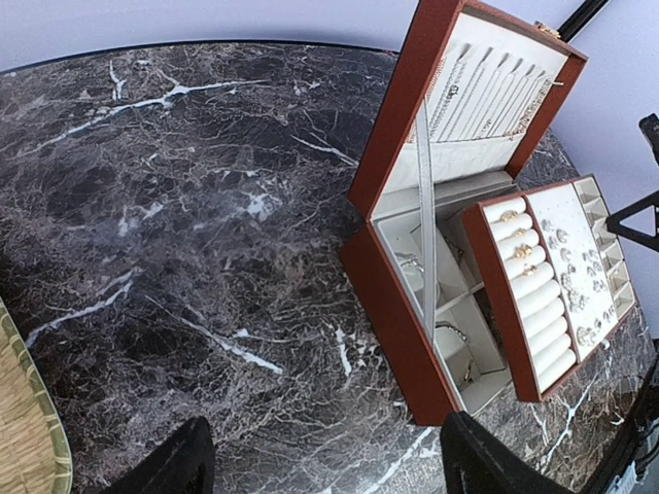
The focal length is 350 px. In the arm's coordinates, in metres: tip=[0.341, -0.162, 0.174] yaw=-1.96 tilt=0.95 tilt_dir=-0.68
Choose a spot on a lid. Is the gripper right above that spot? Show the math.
Lid: pixel (488, 77)
Where the gripper would land: (243, 421)
Gap right in the image: about 0.133 m
Gap up in the image: about 0.225 m
Image right, in the arm's axes = (cos(yaw), sin(yaw)) = (cos(-1.96), sin(-1.96)) = (-0.379, -0.925)
Image up, in the arm's axes = (-sin(yaw), cos(yaw)) = (0.925, -0.379)
Move = gap right * image right + gap up * image up = 0.133 * (-0.379, -0.925) + 0.225 * (0.925, -0.379) = (0.158, -0.208) m
New position = tip + move = (0.341, -0.162) + (0.158, -0.208) = (0.499, -0.370) m
Length of the move = sqrt(0.158^2 + (-0.208)^2) = 0.261 m
Lined up (within 0.02 m)? 0.261 >= 0.02, so no
